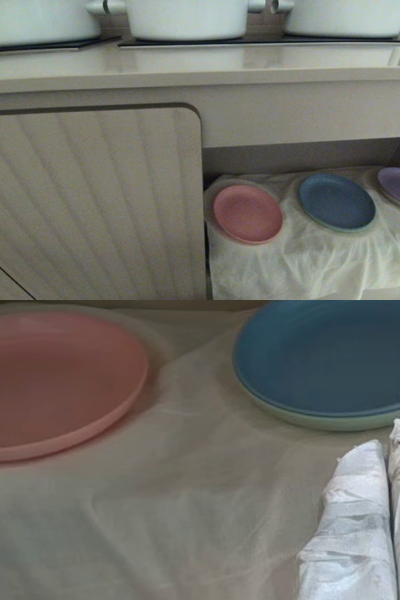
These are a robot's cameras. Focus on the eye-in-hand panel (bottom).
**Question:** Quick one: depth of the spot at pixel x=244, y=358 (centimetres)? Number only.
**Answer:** 49.2

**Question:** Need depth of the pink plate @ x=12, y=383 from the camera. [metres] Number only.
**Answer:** 0.544

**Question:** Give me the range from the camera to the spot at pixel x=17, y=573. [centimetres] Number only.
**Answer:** 46.6

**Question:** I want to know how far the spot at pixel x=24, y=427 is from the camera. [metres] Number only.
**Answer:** 0.491

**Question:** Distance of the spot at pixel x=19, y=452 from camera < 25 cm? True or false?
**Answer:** false

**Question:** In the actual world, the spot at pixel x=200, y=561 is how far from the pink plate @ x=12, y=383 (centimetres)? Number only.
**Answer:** 23.0

